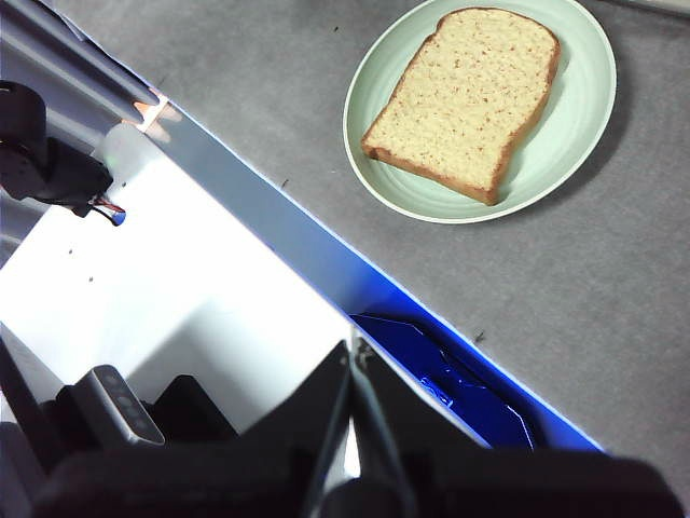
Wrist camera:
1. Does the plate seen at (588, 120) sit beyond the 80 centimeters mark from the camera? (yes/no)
No.
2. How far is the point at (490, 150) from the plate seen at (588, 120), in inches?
Approx. 2.7 inches.
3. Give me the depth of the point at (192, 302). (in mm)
Approx. 434 millimeters.
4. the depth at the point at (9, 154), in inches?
Approx. 15.6 inches.
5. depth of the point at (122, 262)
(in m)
Approx. 0.479 meters.
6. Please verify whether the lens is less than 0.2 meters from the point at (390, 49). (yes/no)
No.
